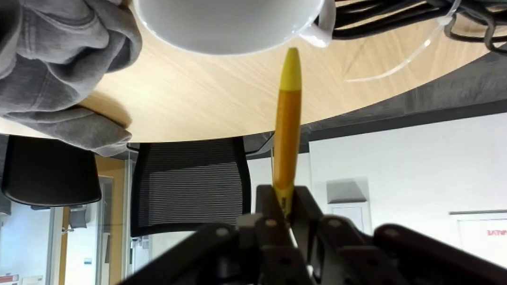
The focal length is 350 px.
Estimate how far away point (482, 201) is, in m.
2.78
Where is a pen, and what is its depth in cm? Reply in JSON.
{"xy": [288, 125], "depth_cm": 14.8}
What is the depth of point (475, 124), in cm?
291.2
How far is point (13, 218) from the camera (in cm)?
410.5
